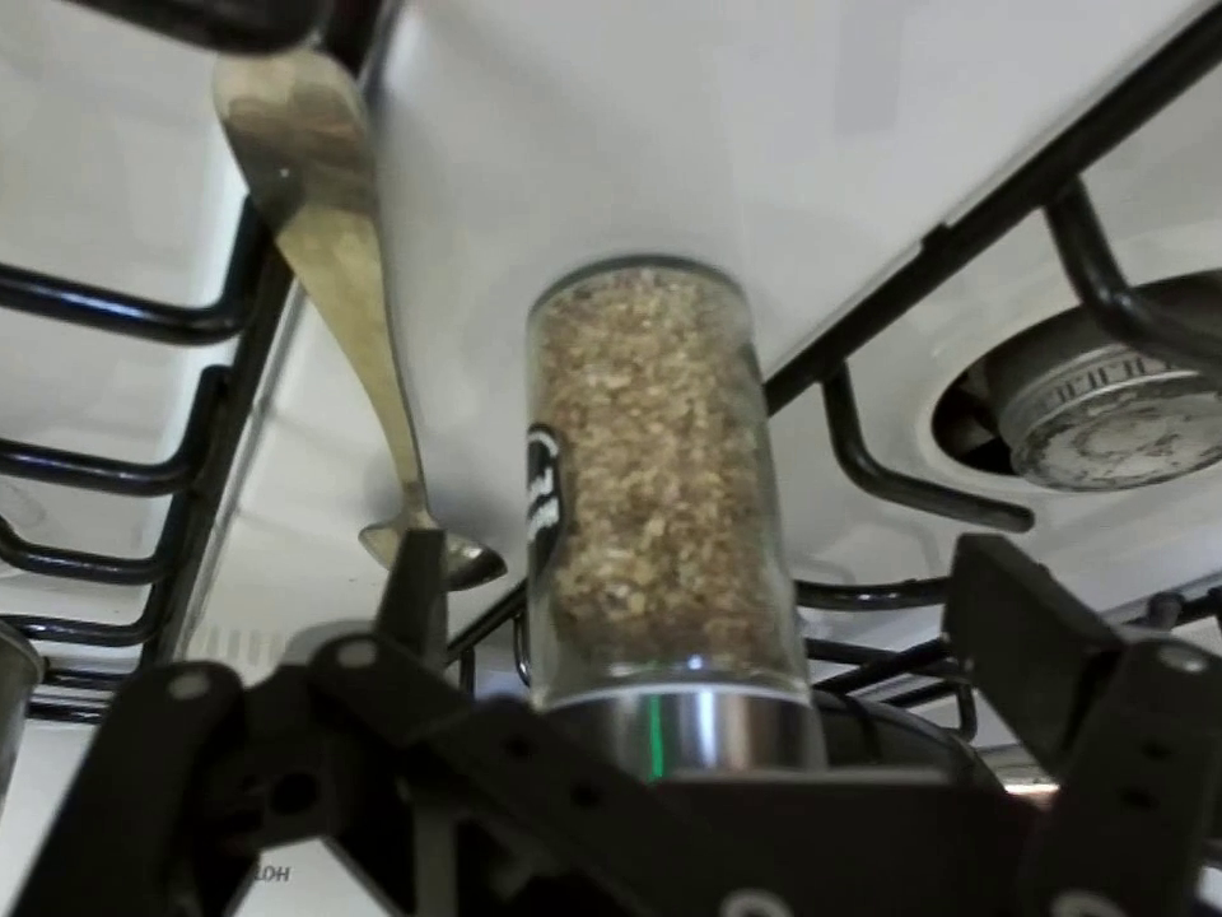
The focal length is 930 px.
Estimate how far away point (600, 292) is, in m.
0.18
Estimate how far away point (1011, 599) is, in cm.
13.8
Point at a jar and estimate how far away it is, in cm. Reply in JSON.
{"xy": [665, 609], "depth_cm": 14.6}
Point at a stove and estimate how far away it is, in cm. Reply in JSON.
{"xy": [167, 399], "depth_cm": 24.2}
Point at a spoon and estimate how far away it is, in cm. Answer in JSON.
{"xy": [290, 110], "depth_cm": 13.6}
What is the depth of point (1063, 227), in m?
0.15
